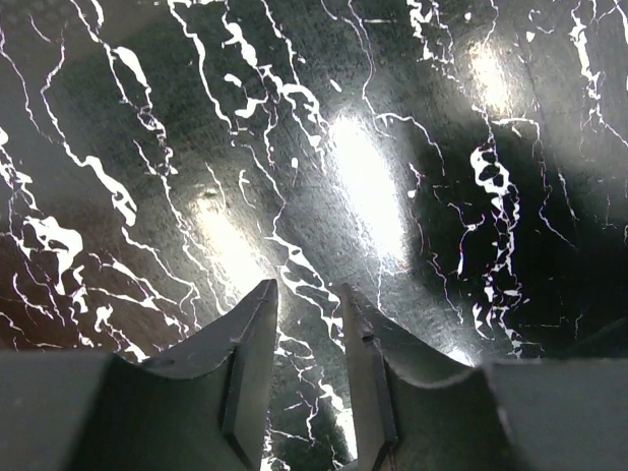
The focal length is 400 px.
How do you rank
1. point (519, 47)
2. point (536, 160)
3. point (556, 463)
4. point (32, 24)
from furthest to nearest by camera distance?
point (536, 160), point (519, 47), point (32, 24), point (556, 463)

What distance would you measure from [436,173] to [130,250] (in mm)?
231

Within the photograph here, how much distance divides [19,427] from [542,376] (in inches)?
1.62

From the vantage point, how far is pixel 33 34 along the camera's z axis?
0.800ft

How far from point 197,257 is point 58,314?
0.365 ft

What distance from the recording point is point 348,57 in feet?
0.881

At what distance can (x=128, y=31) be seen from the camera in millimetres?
249

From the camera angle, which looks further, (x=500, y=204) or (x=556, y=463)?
(x=500, y=204)

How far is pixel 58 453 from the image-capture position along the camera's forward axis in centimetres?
2.8

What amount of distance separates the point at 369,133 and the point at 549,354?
0.840ft

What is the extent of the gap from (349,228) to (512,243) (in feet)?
0.446

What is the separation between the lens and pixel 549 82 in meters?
0.289

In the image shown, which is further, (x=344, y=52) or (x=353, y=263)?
(x=353, y=263)

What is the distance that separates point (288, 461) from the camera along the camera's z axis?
345 mm

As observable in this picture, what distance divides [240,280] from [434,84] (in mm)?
199

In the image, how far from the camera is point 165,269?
0.289 meters

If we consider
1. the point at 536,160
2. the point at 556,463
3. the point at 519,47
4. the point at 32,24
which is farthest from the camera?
the point at 536,160

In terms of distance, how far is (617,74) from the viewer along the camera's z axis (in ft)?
0.962

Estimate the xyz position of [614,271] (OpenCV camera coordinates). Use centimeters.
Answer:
(25.8, 3.1, 33.6)

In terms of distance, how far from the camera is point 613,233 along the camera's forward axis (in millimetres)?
326

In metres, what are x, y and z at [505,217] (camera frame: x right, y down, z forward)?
(0.151, -0.014, 0.311)

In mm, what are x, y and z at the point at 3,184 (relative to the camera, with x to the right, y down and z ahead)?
(-207, -34, 262)
